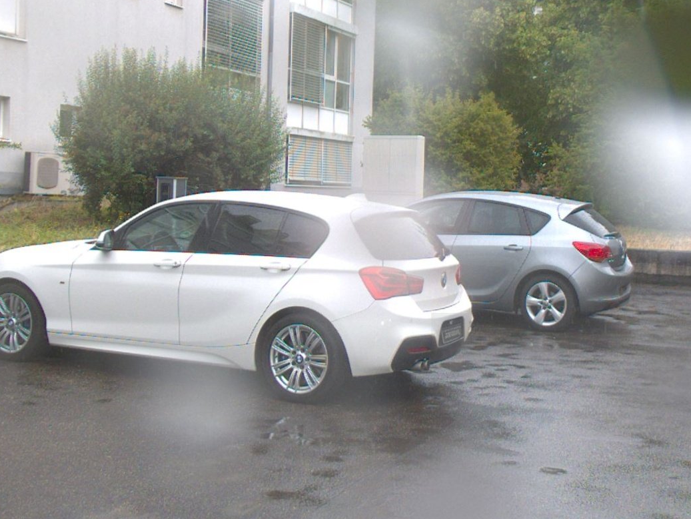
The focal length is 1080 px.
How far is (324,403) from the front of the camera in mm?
7691

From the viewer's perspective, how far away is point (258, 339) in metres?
7.89

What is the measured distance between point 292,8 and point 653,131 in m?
9.83

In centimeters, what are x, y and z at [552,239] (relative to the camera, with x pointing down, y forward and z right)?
(-22, 1213, 234)

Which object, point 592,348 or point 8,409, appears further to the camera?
point 592,348

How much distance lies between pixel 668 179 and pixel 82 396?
18.9 m

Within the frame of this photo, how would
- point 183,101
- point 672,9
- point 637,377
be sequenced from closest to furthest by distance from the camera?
point 637,377
point 183,101
point 672,9

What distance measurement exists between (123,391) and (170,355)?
45 centimetres

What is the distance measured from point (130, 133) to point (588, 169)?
14.4m

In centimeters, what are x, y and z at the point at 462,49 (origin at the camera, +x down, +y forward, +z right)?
(-762, 4051, 444)

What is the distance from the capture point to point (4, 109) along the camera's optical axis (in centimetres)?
1868

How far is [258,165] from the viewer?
1629 cm

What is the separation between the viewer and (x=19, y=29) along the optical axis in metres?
18.9

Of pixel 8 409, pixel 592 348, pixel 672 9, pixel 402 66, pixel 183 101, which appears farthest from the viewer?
pixel 402 66

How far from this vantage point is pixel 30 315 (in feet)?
28.8

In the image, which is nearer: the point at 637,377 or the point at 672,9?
the point at 637,377

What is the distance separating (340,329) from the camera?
300 inches

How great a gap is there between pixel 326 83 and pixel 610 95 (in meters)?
8.19

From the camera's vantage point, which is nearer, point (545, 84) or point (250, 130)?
point (250, 130)

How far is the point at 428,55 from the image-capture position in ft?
131

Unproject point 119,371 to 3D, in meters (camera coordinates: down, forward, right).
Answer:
(0.84, 8.55, -1.78)

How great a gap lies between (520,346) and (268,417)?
4.09m

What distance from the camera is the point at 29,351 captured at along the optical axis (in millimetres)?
8785
